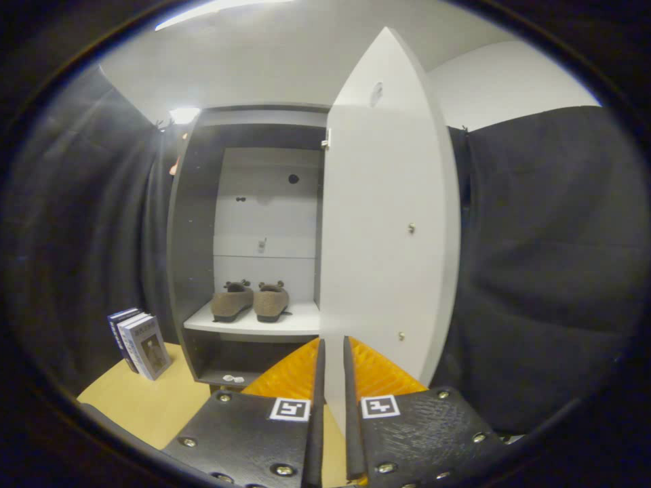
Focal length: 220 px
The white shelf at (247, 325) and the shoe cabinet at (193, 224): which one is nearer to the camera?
The white shelf, by the look of it.
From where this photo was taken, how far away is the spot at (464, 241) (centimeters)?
About 89.6 centimeters from the camera.
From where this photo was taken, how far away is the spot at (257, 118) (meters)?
It's about 0.432 meters away.
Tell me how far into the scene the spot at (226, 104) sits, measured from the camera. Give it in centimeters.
38.3 centimeters or so.
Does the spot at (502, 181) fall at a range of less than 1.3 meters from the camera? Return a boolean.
true
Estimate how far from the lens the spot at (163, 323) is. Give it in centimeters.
78.0 centimeters or so.
